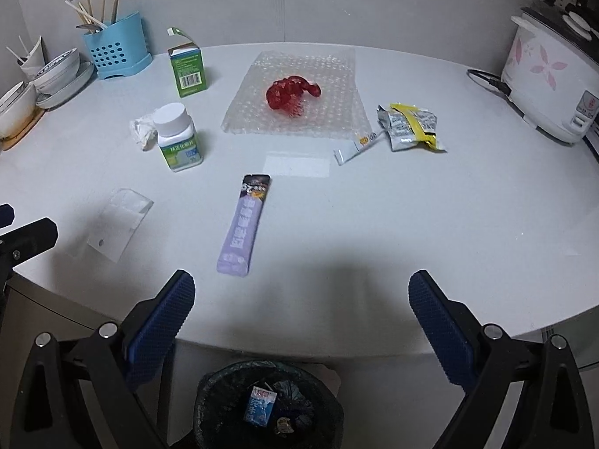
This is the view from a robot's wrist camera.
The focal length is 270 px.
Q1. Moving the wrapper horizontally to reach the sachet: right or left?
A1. Left.

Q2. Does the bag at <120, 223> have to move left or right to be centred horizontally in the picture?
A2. Right.

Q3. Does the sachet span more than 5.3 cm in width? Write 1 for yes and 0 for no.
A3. 0

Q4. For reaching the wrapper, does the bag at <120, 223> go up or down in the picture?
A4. Up.

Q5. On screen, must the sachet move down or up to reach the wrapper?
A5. Up.

